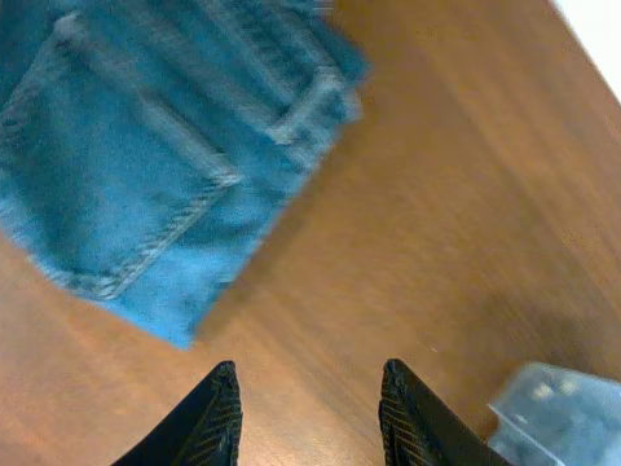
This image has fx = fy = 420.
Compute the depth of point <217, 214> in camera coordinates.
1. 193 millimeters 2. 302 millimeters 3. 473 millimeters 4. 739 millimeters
2
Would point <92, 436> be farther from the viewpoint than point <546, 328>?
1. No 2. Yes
1
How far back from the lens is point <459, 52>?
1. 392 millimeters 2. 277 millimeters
1
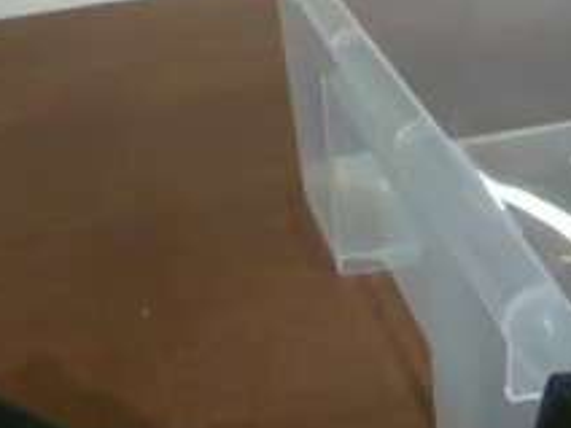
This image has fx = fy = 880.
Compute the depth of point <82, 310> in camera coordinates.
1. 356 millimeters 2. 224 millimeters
1
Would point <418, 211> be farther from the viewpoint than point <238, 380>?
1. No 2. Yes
1
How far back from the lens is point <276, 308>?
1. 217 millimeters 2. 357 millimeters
2
